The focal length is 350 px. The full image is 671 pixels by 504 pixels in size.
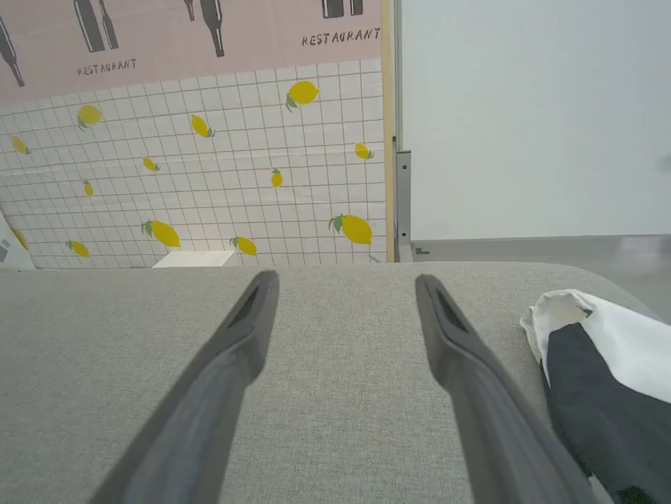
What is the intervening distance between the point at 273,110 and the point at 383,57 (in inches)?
10.27

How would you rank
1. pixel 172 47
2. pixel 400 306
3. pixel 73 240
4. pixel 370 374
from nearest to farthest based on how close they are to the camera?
pixel 370 374 → pixel 400 306 → pixel 172 47 → pixel 73 240

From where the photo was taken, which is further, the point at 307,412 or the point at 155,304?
the point at 155,304

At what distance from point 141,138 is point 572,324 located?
95.1cm

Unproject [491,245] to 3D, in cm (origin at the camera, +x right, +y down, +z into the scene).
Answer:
(45.6, -1.9, 101.6)

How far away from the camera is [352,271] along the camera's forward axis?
424mm

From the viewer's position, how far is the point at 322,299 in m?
0.37

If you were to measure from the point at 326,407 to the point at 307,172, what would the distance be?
2.143 feet

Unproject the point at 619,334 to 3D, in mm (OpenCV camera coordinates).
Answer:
(202, 59, 242)

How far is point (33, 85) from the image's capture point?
32.42 inches

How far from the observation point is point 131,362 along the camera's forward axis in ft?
1.00

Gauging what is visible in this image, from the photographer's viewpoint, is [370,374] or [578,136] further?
[578,136]

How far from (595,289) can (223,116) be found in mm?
776

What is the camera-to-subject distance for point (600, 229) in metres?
0.95

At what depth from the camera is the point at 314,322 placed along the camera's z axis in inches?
13.38

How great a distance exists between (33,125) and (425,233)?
1.11 meters

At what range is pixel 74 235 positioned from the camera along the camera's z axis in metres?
1.03

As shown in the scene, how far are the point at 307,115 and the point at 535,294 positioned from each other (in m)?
0.60

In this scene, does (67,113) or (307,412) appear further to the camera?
(67,113)

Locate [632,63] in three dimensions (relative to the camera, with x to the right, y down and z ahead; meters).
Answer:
(0.680, -0.431, 0.763)

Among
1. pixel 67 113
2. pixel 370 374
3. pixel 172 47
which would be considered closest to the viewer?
pixel 370 374

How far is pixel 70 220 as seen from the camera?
1004 millimetres

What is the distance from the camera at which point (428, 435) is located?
23.6cm
